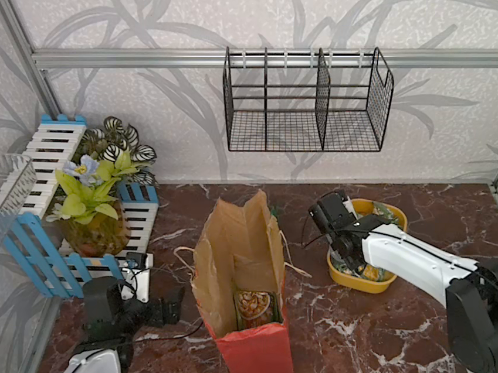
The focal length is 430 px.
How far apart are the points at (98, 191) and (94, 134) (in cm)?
16.9
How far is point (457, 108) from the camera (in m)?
1.102
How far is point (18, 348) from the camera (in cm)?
94.5
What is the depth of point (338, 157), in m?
1.221
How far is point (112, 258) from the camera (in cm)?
87.2
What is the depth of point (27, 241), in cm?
84.2
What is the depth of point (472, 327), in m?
0.526
